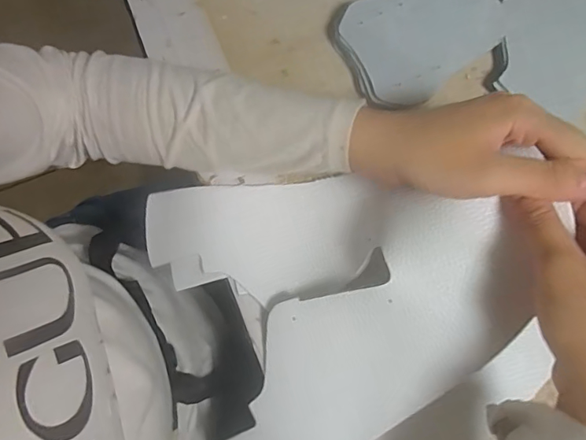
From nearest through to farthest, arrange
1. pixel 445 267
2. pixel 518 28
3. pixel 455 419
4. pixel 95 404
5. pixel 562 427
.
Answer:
pixel 562 427 < pixel 95 404 < pixel 445 267 < pixel 455 419 < pixel 518 28

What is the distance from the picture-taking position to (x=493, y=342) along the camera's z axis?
0.260 meters

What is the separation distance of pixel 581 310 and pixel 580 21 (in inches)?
10.74

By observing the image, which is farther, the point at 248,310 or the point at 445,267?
the point at 248,310

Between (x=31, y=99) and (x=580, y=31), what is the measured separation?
0.396 meters

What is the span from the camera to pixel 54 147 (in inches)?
11.70

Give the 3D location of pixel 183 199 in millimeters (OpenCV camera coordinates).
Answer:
(-80, -16, 345)

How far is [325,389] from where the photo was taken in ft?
1.009

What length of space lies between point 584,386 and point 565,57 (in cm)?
26.9

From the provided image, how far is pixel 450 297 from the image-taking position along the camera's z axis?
261mm

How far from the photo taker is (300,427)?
1.035 ft

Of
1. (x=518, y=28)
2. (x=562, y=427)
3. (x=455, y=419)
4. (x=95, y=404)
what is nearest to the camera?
(x=562, y=427)

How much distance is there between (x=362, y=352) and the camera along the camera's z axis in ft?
0.965

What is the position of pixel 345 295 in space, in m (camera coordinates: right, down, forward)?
(0.031, 0.043, 0.285)

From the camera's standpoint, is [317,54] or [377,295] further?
[317,54]

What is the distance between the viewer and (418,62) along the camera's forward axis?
339 mm

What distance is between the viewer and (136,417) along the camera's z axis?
304mm

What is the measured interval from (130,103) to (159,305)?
0.177m

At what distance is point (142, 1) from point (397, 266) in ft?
0.953

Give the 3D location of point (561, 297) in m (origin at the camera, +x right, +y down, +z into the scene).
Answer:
(0.114, 0.032, 0.208)

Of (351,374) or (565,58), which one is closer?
(351,374)

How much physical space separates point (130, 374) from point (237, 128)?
0.171 meters

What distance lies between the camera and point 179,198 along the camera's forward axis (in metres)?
0.346
